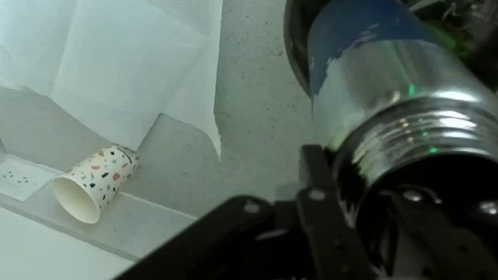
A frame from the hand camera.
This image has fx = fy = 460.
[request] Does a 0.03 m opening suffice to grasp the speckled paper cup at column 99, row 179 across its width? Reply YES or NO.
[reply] NO
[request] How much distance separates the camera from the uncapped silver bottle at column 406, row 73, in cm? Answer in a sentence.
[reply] Relative to the camera, the uncapped silver bottle at column 406, row 73 sits at a depth of 16.2 cm.
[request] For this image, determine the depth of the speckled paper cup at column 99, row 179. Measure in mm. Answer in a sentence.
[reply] The speckled paper cup at column 99, row 179 lies at roughly 646 mm from the camera.
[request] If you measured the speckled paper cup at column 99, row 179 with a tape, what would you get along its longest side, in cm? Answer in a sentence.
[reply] End to end, the speckled paper cup at column 99, row 179 spans about 12.5 cm.
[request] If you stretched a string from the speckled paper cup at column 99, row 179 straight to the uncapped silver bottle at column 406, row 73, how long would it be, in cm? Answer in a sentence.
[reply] Measured point to point, the speckled paper cup at column 99, row 179 and the uncapped silver bottle at column 406, row 73 are 56.4 cm apart.
